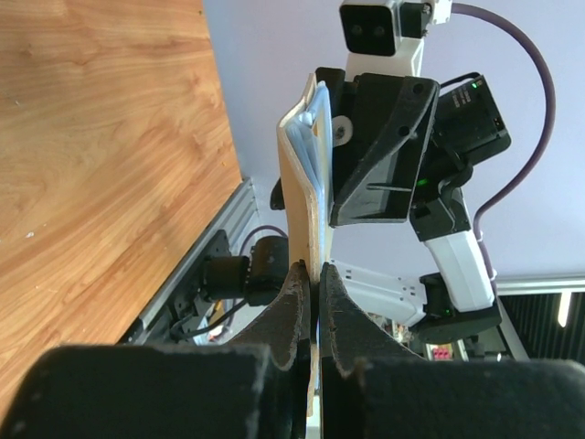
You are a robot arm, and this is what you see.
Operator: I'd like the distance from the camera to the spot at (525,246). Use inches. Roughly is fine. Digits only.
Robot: 31
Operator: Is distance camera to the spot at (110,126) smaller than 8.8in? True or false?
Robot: False
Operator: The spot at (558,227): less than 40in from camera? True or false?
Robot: True
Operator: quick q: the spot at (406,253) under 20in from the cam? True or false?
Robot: False
